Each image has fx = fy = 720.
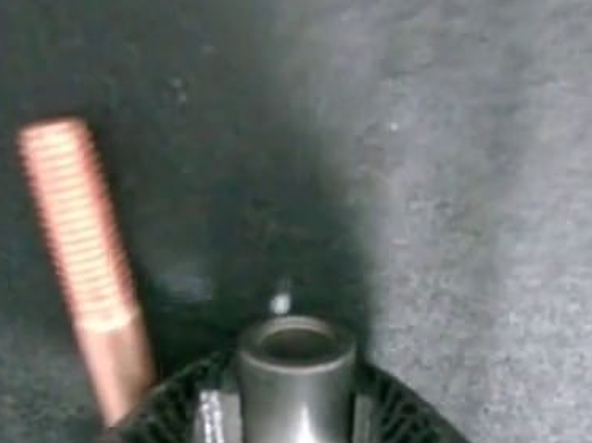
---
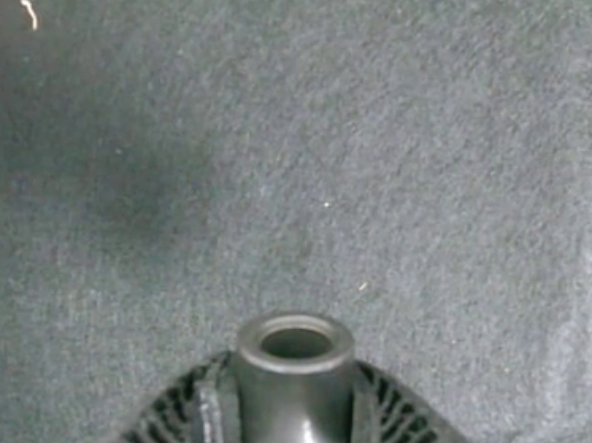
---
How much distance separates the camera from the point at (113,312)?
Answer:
0.198 meters
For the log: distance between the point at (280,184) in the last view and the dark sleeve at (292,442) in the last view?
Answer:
0.088 meters
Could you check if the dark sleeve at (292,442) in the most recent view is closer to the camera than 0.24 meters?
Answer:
Yes
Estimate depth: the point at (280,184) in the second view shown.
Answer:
0.191 meters
